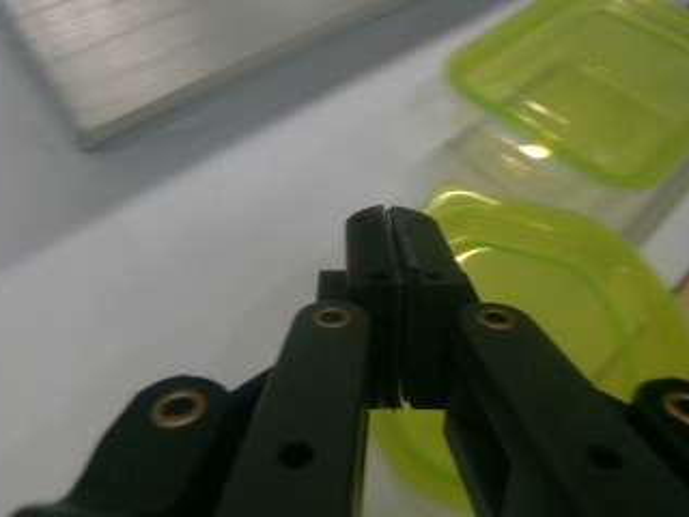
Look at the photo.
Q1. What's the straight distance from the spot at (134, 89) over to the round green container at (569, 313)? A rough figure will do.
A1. 10 inches

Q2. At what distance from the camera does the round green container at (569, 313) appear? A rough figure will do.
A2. 8 inches

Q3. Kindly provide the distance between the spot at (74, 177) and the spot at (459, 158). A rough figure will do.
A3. 8 inches

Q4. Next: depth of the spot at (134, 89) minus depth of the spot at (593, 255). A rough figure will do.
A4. 2 inches

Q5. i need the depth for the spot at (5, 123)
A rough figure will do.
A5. 10 inches

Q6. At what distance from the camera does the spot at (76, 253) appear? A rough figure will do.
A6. 9 inches

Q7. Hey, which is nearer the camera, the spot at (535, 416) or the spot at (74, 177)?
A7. The spot at (535, 416)

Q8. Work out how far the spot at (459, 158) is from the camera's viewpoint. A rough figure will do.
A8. 10 inches

